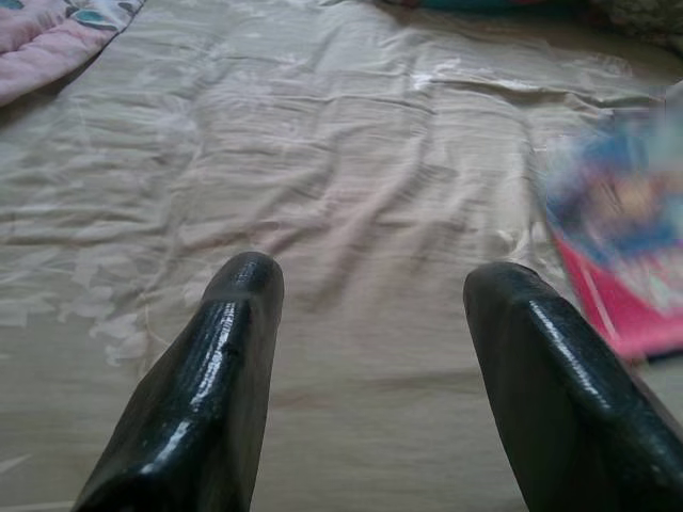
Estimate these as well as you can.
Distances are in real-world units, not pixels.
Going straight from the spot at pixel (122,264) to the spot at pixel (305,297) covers 140 mm.
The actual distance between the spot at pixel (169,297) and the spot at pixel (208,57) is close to 386 mm.
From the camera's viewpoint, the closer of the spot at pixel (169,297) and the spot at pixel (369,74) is the spot at pixel (169,297).
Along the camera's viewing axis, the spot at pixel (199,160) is 415 mm out.
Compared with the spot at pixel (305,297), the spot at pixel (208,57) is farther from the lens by 231 mm.
